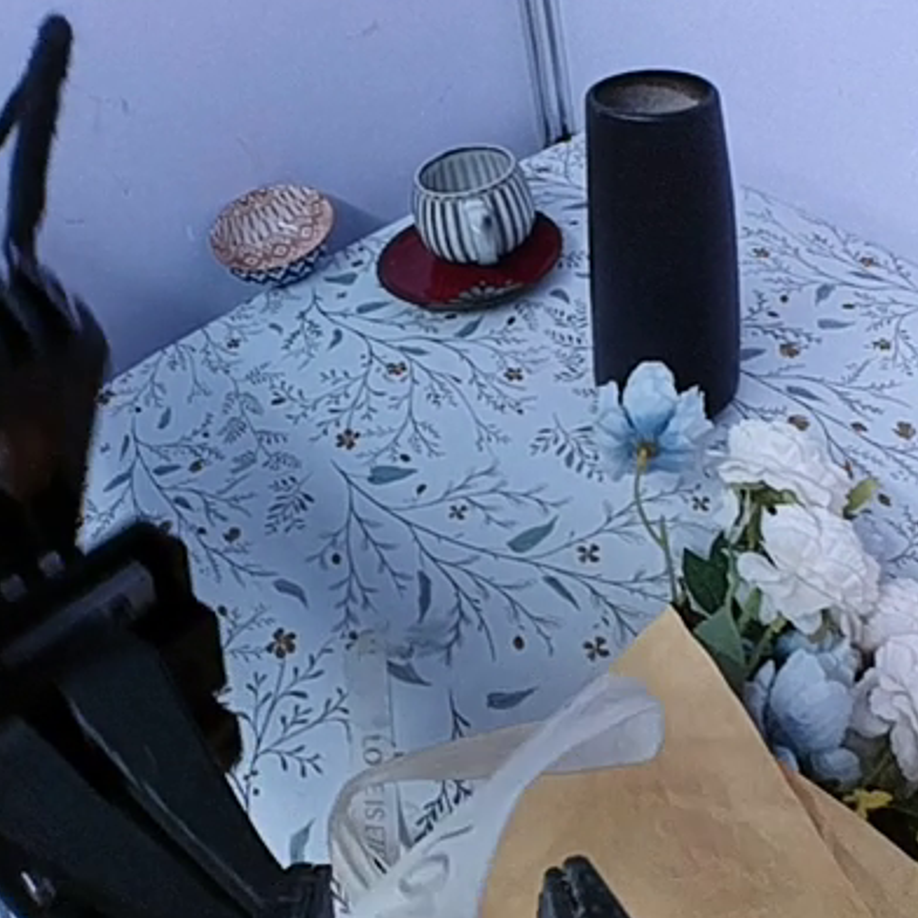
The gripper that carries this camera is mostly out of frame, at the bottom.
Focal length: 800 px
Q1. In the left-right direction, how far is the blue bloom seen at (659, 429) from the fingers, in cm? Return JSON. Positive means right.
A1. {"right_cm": 11.8}

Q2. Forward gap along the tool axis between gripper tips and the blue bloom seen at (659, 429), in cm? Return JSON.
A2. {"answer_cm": 30.2}

